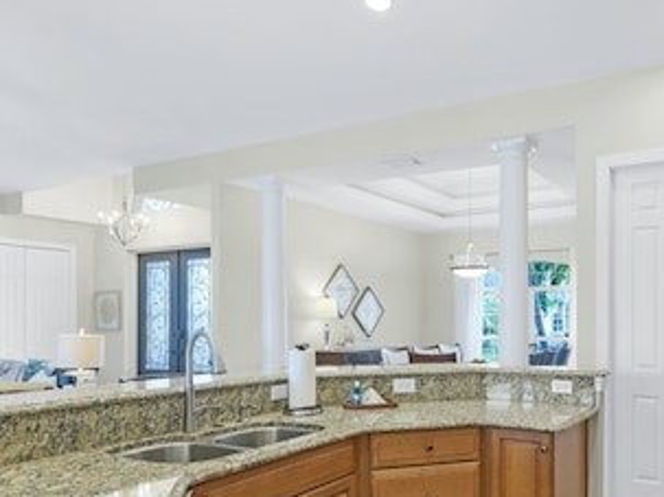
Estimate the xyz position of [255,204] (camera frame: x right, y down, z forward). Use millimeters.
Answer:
(-735, -433, 6700)

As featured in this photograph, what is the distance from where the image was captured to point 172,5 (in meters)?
3.83

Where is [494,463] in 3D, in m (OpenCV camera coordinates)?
(0.73, 0.96, 2.40)

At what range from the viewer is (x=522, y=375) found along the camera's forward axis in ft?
9.78

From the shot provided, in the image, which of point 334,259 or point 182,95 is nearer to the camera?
point 182,95

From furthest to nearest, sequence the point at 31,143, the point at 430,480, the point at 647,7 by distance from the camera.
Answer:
1. the point at 31,143
2. the point at 647,7
3. the point at 430,480

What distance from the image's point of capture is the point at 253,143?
18.4 feet

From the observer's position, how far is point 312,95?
14.8 feet

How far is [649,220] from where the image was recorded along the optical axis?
3.43m

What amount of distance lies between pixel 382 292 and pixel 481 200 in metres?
2.11

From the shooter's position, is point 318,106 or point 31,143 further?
point 31,143

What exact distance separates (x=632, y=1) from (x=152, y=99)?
3.58m

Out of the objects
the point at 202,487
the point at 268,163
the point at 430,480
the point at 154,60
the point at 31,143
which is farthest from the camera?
the point at 31,143

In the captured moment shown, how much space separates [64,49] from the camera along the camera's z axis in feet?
15.0

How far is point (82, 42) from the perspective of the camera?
4.43 meters

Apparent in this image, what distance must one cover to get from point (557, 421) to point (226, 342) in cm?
428

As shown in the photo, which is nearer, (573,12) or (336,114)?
(573,12)

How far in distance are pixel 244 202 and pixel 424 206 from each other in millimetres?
3133

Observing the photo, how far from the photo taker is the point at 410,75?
13.0ft

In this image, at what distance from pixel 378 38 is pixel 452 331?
261 inches

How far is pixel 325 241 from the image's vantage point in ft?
27.4

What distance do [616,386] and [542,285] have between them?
5216mm

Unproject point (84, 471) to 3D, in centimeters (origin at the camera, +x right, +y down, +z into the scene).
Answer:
(-71, 68, 186)
